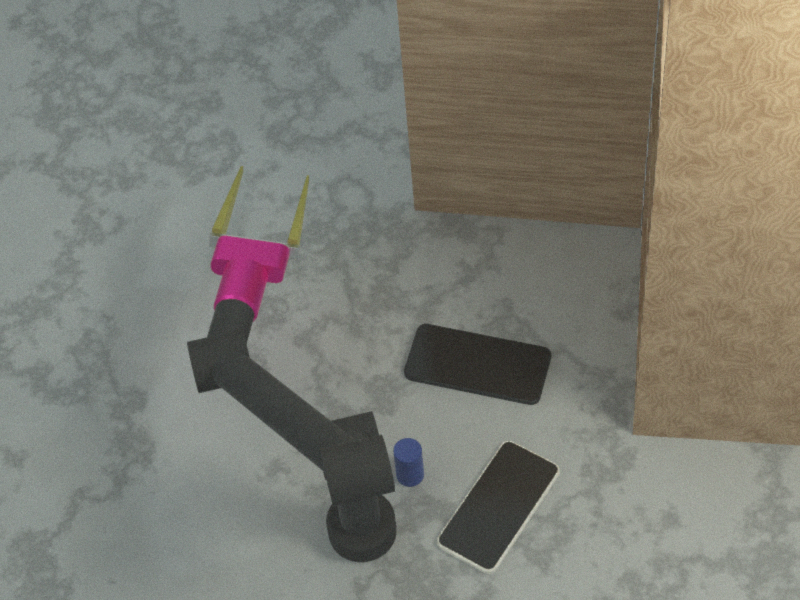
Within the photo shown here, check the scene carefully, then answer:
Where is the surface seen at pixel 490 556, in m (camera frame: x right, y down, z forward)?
(0.095, 0.270, 1.981)

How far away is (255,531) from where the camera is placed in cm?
202.3

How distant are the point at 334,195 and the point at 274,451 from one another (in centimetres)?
35.8

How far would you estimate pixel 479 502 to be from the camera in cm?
201.8

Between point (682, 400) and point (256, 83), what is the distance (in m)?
0.727

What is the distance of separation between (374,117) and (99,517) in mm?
624

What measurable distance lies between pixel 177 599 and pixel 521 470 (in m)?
0.393

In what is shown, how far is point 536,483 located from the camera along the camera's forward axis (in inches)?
79.79

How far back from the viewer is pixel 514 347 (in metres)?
2.126

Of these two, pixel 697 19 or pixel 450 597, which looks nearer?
pixel 697 19

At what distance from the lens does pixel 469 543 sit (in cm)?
199.1

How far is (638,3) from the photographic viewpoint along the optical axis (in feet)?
6.250

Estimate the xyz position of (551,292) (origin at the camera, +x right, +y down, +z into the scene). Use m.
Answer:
(0.175, -0.009, 2.176)

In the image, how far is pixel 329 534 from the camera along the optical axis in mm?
1982

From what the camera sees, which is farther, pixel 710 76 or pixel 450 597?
pixel 450 597

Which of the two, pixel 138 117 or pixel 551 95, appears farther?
pixel 138 117

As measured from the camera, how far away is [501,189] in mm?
2193
